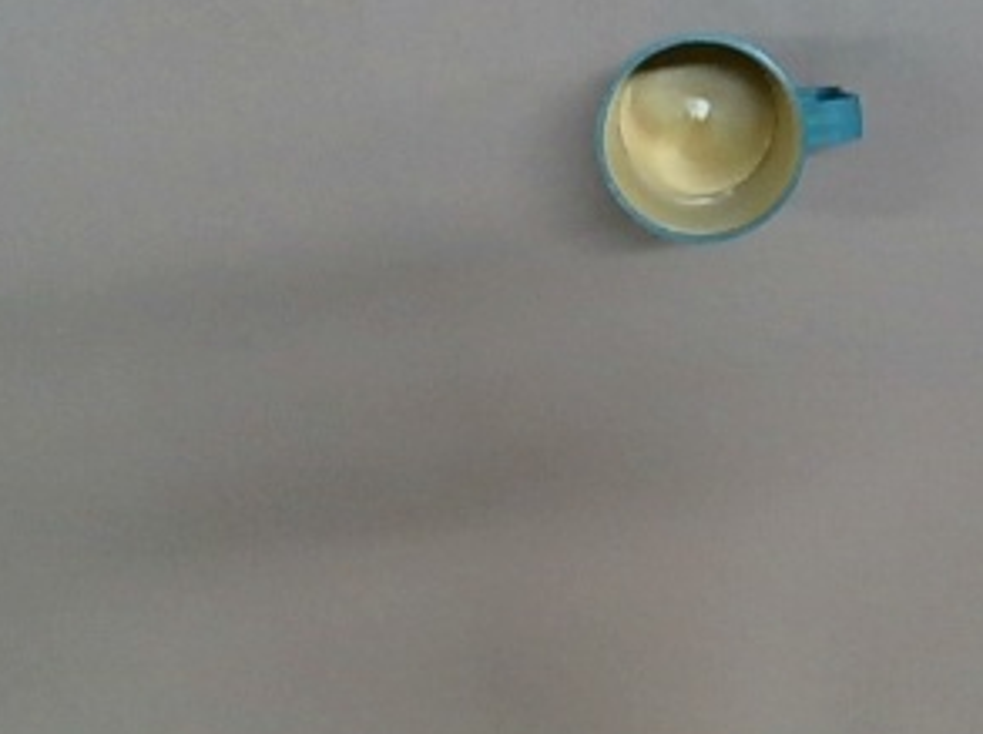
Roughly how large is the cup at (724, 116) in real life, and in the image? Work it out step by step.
True size ≈ 9.3 cm
Endpoints: (622, 207), (780, 67)
Apparent size = √((780 − 622)² + (207 − 67)²) = 211 px
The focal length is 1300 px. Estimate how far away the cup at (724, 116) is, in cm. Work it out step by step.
Distance = focal length × true size ÷ apparent size = 1300 × 9.3 ÷ 211 = 57.3 cm
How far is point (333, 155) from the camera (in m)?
0.603
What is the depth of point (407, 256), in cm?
61.5
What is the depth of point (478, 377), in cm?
63.1
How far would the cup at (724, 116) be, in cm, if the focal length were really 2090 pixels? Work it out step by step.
Distance = focal length × true size ÷ apparent size = 2090 × 9.3 ÷ 211 = 92.1 cm
